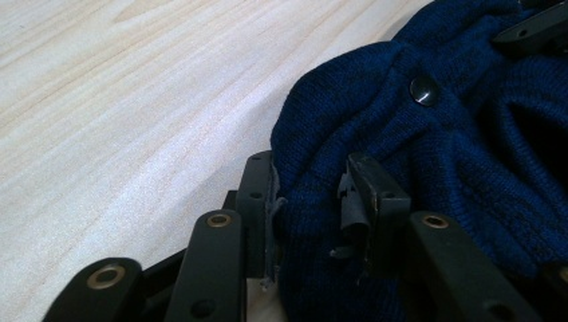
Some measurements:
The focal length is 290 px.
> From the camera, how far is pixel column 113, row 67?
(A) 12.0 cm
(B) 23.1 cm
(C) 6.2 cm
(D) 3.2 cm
A
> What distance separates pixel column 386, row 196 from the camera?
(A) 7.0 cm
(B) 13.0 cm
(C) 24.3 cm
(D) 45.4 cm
A
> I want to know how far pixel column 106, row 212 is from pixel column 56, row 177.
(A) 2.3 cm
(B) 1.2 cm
A
